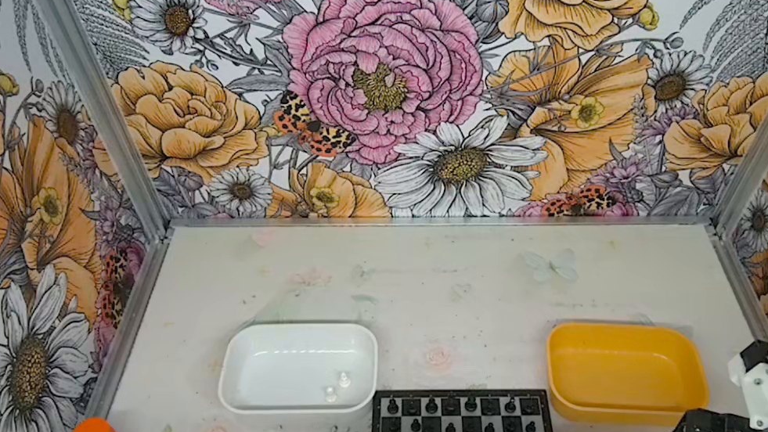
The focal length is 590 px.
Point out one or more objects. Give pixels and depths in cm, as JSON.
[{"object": "white plastic bin", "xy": [268, 367], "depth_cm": 102.1}, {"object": "yellow plastic bin", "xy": [651, 374], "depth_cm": 99.6}]
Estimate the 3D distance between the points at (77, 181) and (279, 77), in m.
0.382
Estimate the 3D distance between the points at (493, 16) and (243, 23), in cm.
40.7
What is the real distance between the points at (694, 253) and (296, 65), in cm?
85.7
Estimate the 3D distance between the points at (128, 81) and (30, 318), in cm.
44.1
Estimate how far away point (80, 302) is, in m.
1.002
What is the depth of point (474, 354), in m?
1.038
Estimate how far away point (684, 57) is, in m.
1.019
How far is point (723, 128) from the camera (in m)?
1.122
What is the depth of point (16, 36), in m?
0.850
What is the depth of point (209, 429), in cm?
94.0
